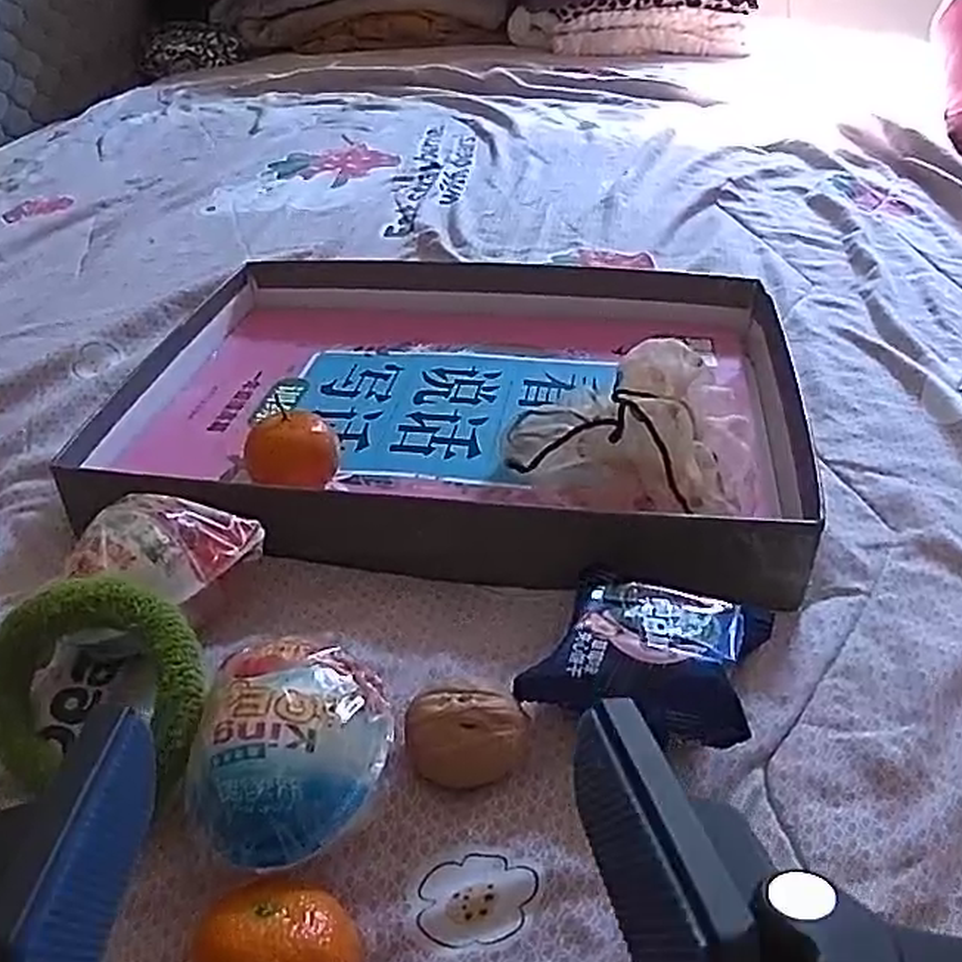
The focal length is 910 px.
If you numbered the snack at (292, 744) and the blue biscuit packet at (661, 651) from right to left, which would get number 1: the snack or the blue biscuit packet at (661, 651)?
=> the blue biscuit packet
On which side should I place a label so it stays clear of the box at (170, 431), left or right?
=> right
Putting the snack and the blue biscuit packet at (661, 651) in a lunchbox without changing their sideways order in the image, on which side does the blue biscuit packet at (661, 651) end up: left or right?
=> right
